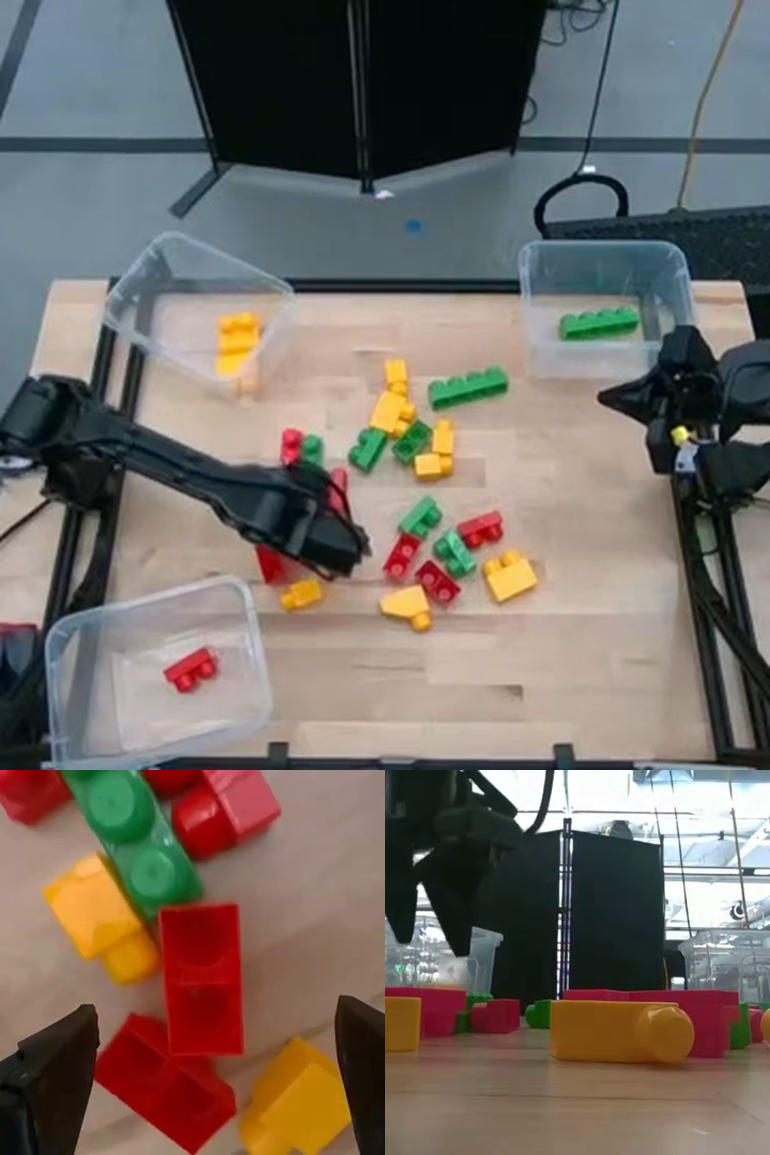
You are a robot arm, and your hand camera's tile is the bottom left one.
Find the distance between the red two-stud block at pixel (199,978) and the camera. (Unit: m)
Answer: Roughly 0.146 m.
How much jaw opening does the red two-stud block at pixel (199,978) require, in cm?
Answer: Approximately 3.2 cm.
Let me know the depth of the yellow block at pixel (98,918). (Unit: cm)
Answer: Roughly 15.3 cm.
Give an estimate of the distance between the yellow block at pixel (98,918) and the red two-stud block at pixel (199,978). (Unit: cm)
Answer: It comes to 5.0 cm.
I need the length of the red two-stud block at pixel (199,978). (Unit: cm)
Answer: Probably 6.3 cm.
